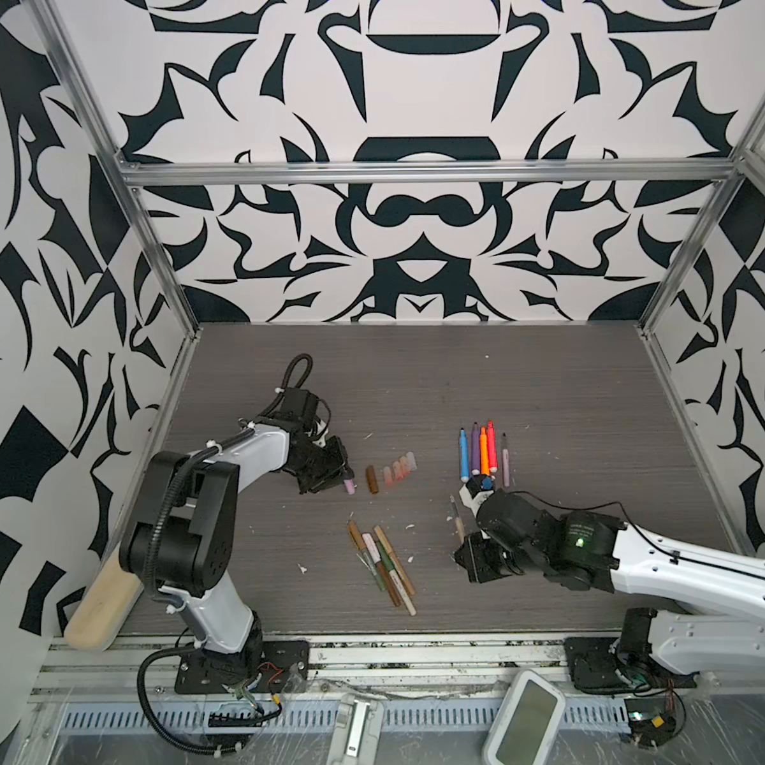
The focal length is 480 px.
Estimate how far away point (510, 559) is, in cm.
64.4
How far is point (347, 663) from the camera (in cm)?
76.6
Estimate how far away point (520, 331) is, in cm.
124.4
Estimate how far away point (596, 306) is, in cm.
124.6
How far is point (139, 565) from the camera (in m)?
0.47
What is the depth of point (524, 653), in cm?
76.8
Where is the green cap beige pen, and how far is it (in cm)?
(397, 580), 83.0 cm
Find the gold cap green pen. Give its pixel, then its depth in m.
(355, 534), 0.884 m
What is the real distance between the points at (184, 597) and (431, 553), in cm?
45.9
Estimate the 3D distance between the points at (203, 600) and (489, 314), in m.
0.95
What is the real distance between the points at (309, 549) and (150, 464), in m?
0.43
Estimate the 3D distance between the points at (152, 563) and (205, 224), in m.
0.83
